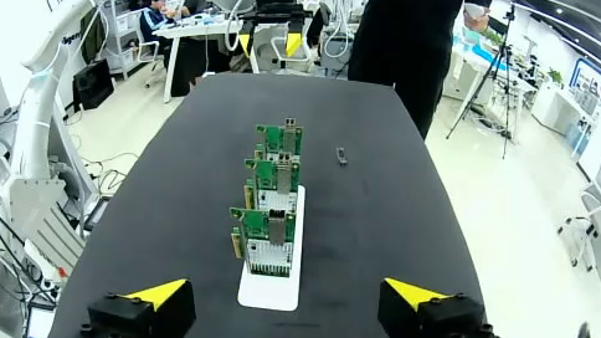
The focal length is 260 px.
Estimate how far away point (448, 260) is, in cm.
36.8
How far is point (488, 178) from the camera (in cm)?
174.9
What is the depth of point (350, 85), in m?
0.808
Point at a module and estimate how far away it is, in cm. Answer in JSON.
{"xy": [262, 236], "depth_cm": 26.2}
